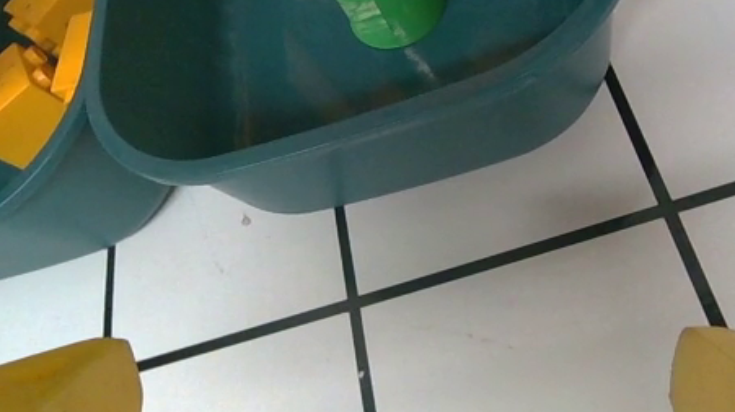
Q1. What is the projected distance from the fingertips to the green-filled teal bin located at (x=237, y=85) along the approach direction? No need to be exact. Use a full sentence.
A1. In the pointing direction, the distance still to close between the jaws and the green-filled teal bin located at (x=237, y=85) is 7 inches.

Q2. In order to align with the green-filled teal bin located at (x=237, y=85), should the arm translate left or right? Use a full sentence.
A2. Measured against the claw, the green-filled teal bin located at (x=237, y=85) lies left.

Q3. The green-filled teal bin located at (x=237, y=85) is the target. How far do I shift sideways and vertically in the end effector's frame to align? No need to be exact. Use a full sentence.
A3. To line the gripper up with the green-filled teal bin located at (x=237, y=85) in its own frame, it should move 2 inches to the left and 1 inch down.

